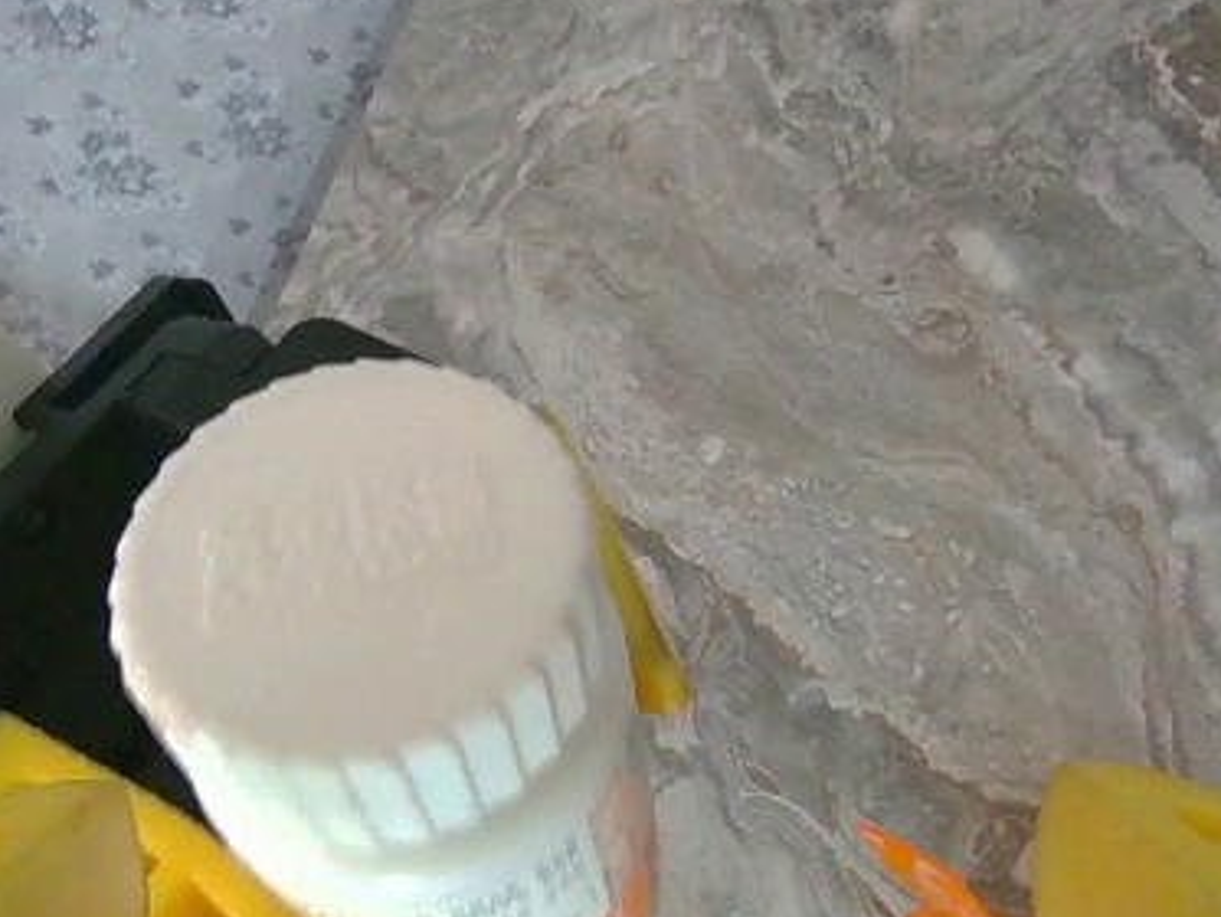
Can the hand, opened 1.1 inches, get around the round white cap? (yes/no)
no
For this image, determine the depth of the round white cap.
Depth: 4.1 inches.
